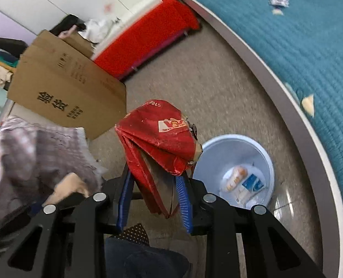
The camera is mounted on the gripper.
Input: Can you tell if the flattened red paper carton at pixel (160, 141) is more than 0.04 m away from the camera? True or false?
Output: true
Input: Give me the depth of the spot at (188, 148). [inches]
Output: roughly 4.0 in
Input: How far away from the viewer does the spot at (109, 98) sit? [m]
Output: roughly 1.096 m
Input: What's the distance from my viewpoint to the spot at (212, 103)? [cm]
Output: roughly 81.9 cm
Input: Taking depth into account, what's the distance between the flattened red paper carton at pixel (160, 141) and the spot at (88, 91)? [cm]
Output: roughly 102.4 cm
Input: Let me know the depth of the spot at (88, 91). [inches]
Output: roughly 36.8 in
